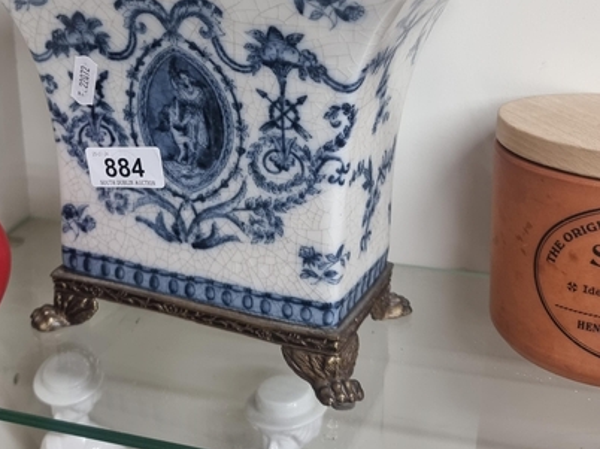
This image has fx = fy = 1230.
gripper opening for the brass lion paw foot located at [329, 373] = 3.3 cm
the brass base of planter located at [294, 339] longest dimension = 17.4 cm
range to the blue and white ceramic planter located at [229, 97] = 57.1 cm
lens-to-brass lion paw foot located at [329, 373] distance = 58.0 cm
